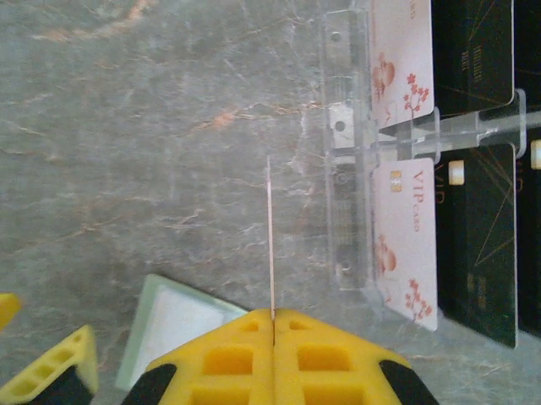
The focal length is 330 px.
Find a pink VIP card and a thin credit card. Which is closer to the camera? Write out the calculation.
Pink VIP card: pixel (404, 206), depth ≈ 17.4 cm
Thin credit card: pixel (528, 164), depth ≈ 13.1 cm
Depths: 13.1 < 17.4
Closer: thin credit card
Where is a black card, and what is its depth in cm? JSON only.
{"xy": [472, 29], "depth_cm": 13.9}
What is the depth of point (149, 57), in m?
0.259
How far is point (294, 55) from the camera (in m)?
0.236
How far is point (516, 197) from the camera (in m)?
0.132
